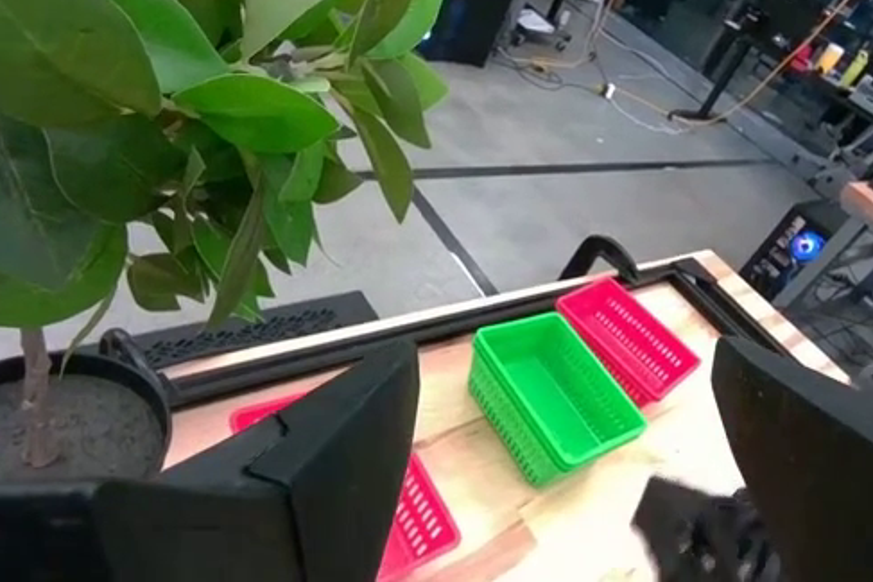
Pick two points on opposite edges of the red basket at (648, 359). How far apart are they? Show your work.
Real size ~ 15.7 cm
Edges: (584, 288), (672, 387)
Apparent size = sqrt((672 - 584)**2 + (387 - 288)**2) = 132 px
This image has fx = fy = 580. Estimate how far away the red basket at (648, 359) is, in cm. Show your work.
Distance = focal length * real size / apparent size = 580 * 15.7 / 132 = 69.0 cm
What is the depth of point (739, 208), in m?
3.762
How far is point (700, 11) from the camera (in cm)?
502.4
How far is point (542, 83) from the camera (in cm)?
410.2
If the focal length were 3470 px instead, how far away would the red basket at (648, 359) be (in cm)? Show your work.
Distance = focal length * real size / apparent size = 3470 * 15.7 / 132 = 412.7 cm
